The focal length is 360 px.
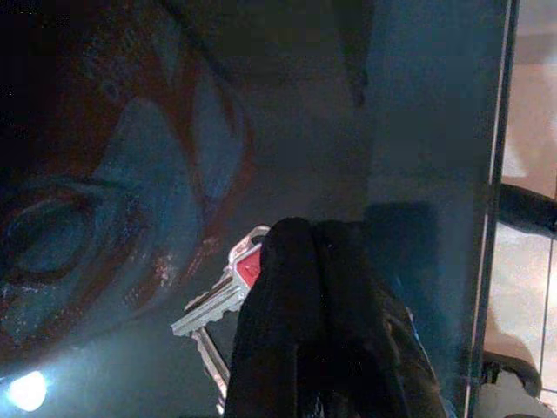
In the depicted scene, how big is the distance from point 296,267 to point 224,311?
6.6cm

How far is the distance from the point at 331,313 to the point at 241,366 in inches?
0.71

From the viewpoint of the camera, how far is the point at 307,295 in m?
0.066

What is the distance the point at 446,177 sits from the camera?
12.2 cm

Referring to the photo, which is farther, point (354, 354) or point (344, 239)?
point (344, 239)

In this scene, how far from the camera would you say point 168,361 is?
139 millimetres

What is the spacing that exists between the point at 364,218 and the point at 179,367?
0.091 meters

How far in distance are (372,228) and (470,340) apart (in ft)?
0.168

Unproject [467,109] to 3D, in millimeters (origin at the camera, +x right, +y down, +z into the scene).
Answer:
(66, -35, 124)

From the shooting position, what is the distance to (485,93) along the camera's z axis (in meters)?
0.123

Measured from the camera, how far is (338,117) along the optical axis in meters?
0.142

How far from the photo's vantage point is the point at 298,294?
0.066 metres

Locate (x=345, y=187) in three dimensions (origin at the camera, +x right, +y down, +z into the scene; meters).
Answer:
(0.025, -0.008, 0.136)

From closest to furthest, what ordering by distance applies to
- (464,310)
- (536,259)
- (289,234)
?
1. (289,234)
2. (464,310)
3. (536,259)

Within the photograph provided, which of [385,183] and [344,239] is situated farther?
[385,183]

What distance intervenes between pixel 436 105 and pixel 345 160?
37mm

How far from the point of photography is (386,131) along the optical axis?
0.432 feet

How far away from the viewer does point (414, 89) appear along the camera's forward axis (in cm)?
13.0

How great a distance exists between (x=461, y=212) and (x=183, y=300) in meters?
0.110

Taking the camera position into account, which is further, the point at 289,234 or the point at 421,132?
the point at 421,132

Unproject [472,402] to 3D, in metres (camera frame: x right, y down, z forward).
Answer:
(0.064, 0.064, 0.116)

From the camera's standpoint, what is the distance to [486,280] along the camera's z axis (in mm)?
142

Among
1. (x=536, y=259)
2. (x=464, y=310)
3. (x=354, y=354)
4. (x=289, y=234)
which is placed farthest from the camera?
(x=536, y=259)
